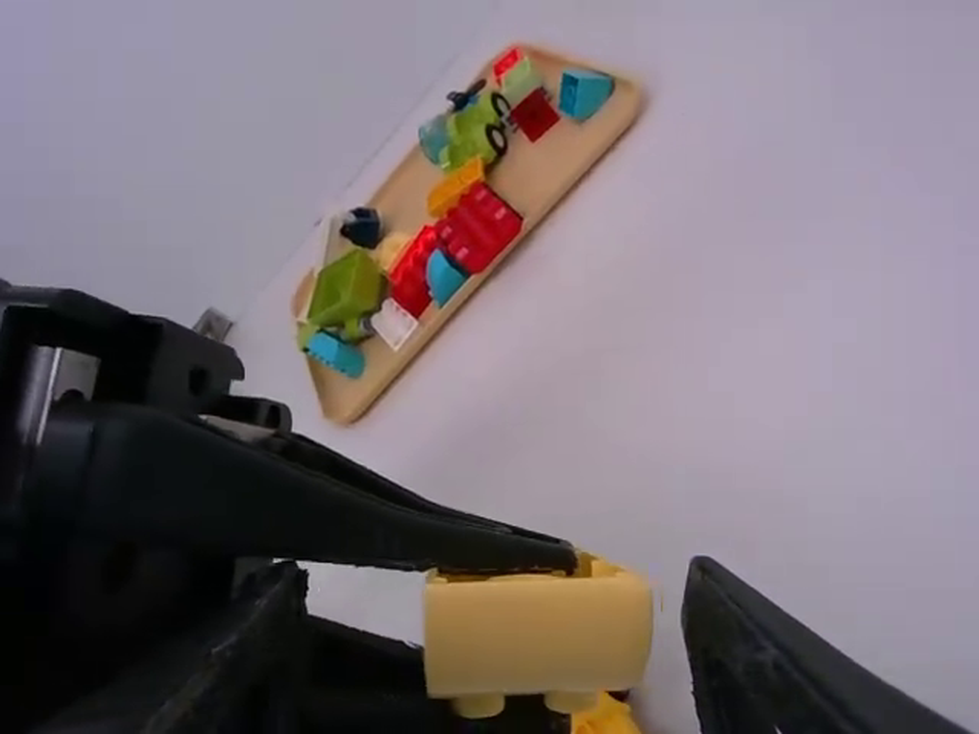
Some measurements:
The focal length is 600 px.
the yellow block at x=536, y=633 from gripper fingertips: 1.0cm.
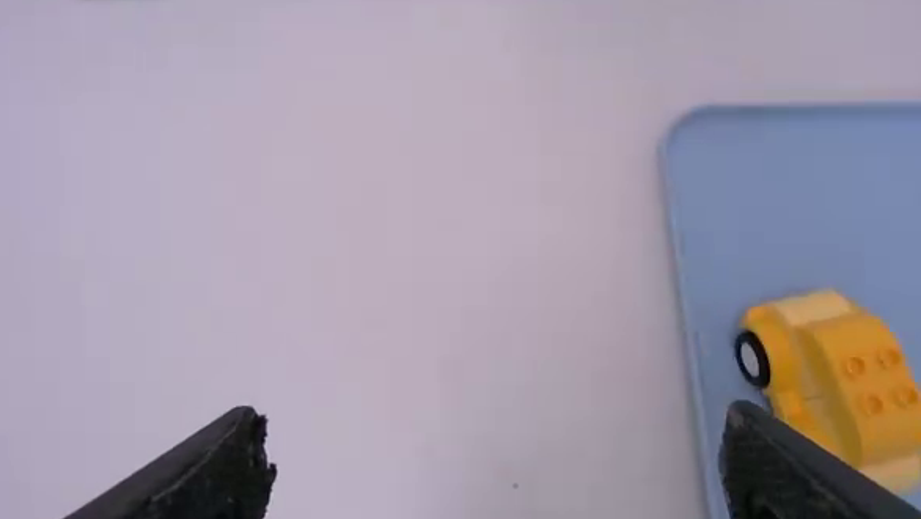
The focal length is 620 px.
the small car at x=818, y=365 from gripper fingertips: 23.4cm.
